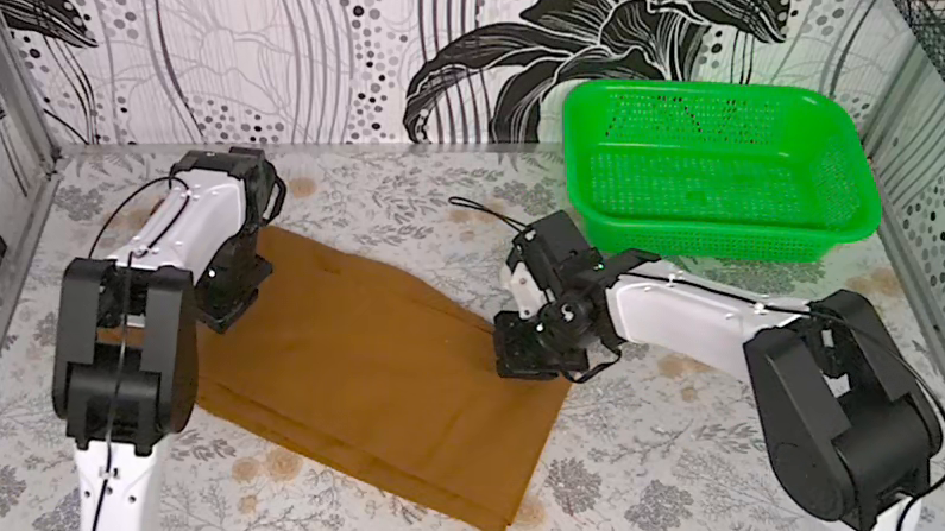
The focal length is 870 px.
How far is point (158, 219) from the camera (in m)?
0.72
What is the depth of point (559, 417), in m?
0.97
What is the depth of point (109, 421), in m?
0.64
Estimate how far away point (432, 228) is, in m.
1.15
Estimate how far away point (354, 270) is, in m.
1.08
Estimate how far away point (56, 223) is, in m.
1.17
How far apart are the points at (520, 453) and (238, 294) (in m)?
0.35
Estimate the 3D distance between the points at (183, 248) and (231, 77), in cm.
54.3
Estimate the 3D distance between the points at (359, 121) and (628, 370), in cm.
51.4
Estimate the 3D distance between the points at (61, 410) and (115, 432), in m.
0.04
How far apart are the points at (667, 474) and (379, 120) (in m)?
0.61
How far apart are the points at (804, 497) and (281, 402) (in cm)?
55.4
